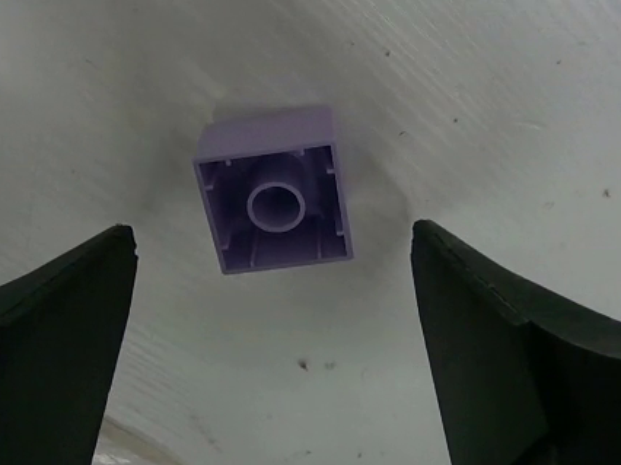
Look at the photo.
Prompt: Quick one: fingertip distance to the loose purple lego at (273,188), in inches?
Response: 0.7 inches

